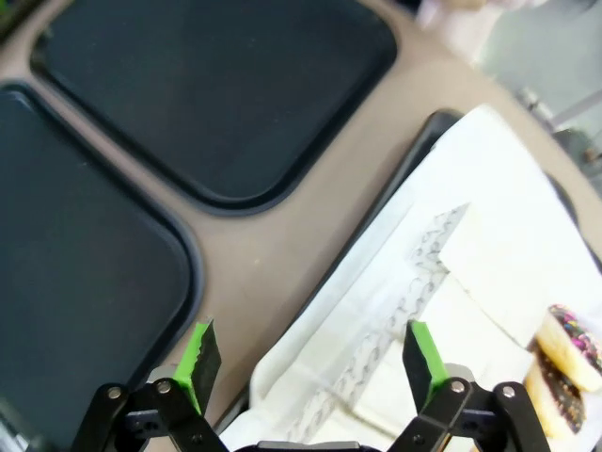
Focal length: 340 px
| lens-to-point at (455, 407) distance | 8.8 centimeters |
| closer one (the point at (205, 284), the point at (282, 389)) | The point at (282, 389) |
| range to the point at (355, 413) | 19.5 centimeters |
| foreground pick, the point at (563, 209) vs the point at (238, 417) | The point at (238, 417) |
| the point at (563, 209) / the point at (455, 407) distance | 28.0 centimeters |
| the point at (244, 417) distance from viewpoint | 21.5 centimeters |
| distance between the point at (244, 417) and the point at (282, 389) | 4.4 centimeters |
